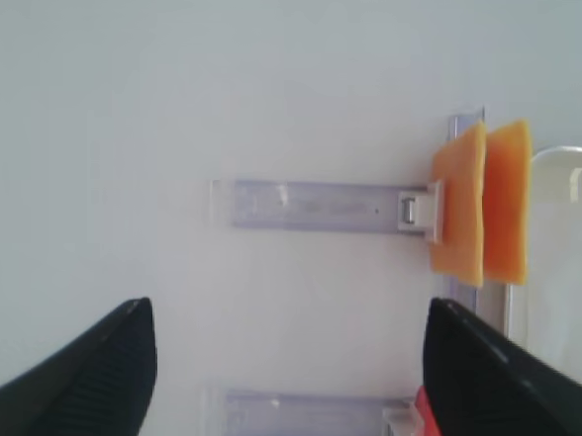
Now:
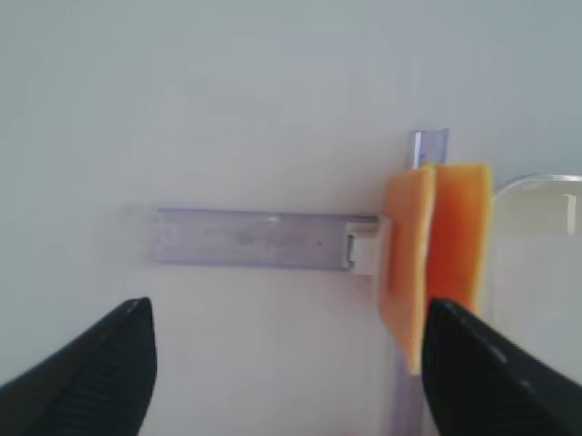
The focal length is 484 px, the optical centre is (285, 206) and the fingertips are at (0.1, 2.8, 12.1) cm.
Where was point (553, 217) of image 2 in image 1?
[562, 187]
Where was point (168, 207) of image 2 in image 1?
[243, 179]
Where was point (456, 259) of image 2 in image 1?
[505, 204]
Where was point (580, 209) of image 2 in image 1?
out of view
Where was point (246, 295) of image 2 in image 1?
[314, 255]
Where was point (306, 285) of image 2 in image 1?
[366, 247]
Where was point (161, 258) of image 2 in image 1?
[238, 223]
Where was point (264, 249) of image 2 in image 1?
[330, 216]
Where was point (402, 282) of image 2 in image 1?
[458, 230]
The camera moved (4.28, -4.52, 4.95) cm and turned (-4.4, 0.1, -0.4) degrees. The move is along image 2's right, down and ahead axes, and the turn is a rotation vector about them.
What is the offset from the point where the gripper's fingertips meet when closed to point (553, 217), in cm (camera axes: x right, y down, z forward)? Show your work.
In image 1: (562, 187)
Lens distortion: small
Corrected for the turn = (562, 187) rotated by (4.4, -0.1, 0.4) degrees = (563, 152)
Disparity in y = 152 - 217 = -65 px
Pixels from centre = 152 - 206 = -54 px
Depth = (focal length * move down - pixels from centre * move ahead) / disparity = (484 * (-4.52) - (-54) * 4.95) / (-65) = (-2187.68 - (-267.3)) / (-65) = -1920.38 / (-65) = 29.5 cm
Right of the camera: about 16.2 cm
Down from the camera: about 0.6 cm
From the fingertips = (right, down, depth) - fingertips = (16.2, 0.6, 29.5) - (0.1, 2.8, 12.1) = (16.1, -2.2, 17.4) cm
Is that point where the fingertips would close? no
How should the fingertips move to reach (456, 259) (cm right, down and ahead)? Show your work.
In image 1: (505, 204)
Lens distortion: small
Corrected for the turn = (505, 204) rotated by (4.4, -0.1, 0.4) degrees = (505, 168)
Disparity in y = 168 - 259 = -91 px
Pixels from centre = 168 - 206 = -38 px
Depth = (focal length * move down - pixels from centre * move ahead) / disparity = (484 * (-4.52) - (-38) * 4.95) / (-91) = (-2187.68 - (-188.1)) / (-91) = -1999.58 / (-91) = 22.0 cm
Right of the camera = (x - centre x) * depth / focal length = (456 - 285) * 22.0 / 484 = 7.8 cm
Down from the camera = (y - centre y) * depth / focal length = (259 - 206) * 22.0 / 484 = 2.4 cm
From the fingertips = (right, down, depth) - fingertips = (7.8, 2.4, 22.0) - (0.1, 2.8, 12.1) = (7.7, -0.4, 9.9) cm
Is that point where the fingertips would close? no
